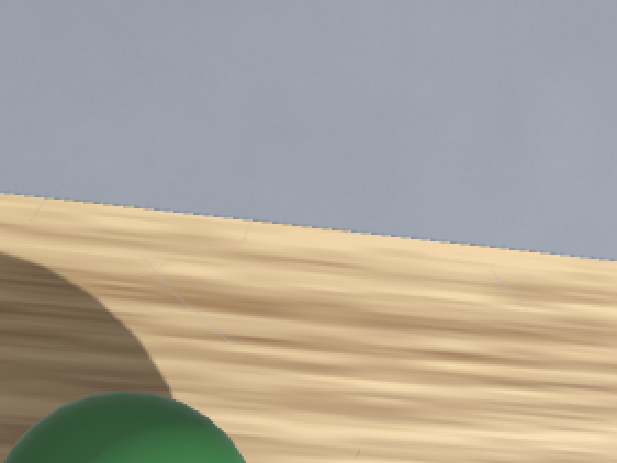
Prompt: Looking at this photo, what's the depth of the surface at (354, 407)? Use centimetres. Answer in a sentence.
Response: From where the picture was taken, the surface at (354, 407) is about 30.1 cm away.

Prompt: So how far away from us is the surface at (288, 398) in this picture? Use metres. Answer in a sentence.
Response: From the lens, the surface at (288, 398) is about 0.298 m away.

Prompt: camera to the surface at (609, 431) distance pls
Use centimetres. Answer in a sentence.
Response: Along the camera's viewing axis, the surface at (609, 431) is 31.0 cm out.

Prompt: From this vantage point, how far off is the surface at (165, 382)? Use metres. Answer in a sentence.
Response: From the viewpoint of this photo, the surface at (165, 382) is 0.294 m away.

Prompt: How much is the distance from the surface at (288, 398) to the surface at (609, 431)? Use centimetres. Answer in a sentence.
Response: The 3D distance between the surface at (288, 398) and the surface at (609, 431) comes to 7.8 cm.

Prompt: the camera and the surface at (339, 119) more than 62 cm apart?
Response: No.

